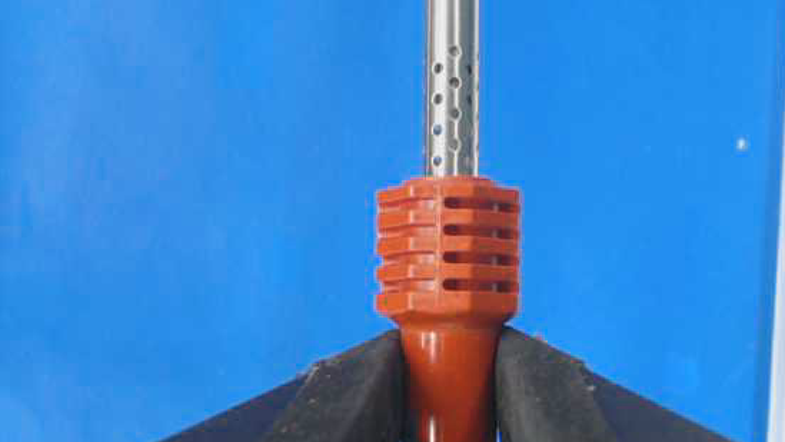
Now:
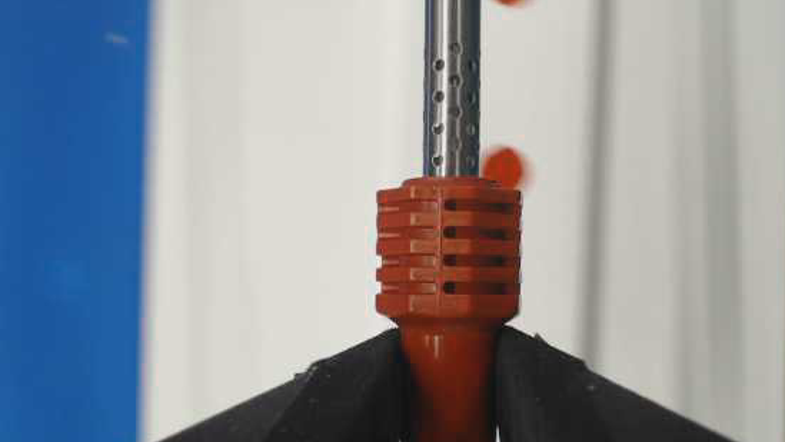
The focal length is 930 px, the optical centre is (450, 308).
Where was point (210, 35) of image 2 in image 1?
out of view
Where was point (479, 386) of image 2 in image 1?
moved
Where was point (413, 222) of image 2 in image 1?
moved
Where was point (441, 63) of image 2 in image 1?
moved
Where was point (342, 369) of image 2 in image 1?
on the gripper
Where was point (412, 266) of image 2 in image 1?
moved
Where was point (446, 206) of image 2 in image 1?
moved
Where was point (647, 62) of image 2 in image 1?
out of view
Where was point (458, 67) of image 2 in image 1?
moved
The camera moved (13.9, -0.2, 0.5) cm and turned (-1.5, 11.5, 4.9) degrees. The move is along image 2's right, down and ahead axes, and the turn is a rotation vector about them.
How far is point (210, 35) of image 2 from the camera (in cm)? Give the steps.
In image 1: out of view, so can't triangulate
Depth ~ 30.7 cm
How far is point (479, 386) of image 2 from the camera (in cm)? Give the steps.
In image 1: it moved, so can't triangulate
Depth ~ 15.1 cm
